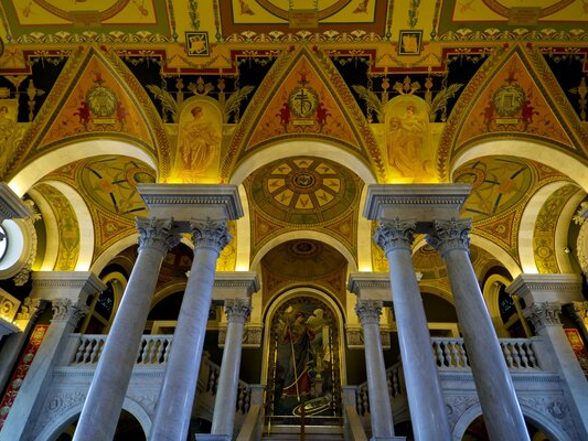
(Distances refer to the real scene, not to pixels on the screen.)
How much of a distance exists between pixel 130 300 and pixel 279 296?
8.72m

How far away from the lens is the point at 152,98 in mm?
7725

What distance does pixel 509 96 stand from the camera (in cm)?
746

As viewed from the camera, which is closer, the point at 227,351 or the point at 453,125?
the point at 453,125

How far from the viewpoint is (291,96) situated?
7.79m

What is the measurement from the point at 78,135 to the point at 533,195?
10437 mm

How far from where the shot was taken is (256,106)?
7702 millimetres

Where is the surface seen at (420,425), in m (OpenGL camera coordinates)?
(1.55, -2.50, -4.95)

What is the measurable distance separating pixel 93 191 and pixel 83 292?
102 inches

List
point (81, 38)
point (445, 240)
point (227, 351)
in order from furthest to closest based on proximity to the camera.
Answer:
point (227, 351), point (81, 38), point (445, 240)

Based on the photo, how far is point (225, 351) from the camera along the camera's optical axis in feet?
29.9

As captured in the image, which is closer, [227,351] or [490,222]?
[227,351]

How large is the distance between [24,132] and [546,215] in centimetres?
1194

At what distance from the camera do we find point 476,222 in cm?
1095

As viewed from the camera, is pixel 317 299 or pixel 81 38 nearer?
pixel 81 38

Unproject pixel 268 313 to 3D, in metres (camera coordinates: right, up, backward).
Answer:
(-0.86, -3.19, -13.92)

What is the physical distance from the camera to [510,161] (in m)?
9.67

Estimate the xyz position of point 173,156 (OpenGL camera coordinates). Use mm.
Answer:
(-2201, 1182, -7494)

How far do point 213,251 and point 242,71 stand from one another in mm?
3546

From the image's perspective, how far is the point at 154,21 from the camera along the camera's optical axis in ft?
23.6

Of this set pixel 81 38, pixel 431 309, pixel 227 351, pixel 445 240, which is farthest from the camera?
pixel 431 309

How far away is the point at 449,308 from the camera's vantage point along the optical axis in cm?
1411

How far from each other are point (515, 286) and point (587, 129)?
4.56 m
